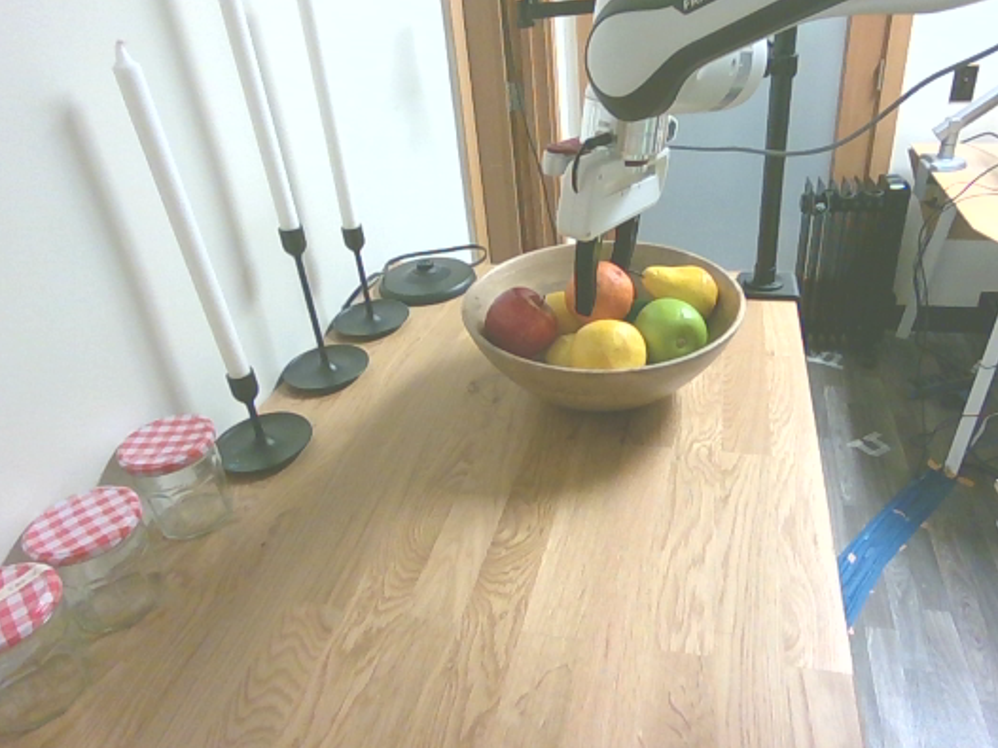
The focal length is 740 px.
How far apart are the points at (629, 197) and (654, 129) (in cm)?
8.2
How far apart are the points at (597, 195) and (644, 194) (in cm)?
12.9
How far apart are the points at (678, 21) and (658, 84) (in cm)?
4.7
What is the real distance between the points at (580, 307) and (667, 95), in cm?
28.0
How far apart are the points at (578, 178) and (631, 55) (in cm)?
14.4
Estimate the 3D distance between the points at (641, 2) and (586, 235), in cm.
22.0
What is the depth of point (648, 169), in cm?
81.9
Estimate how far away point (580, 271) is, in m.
0.782
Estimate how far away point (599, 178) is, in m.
0.703
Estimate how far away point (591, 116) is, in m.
0.731
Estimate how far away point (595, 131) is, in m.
0.732
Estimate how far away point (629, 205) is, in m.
0.792
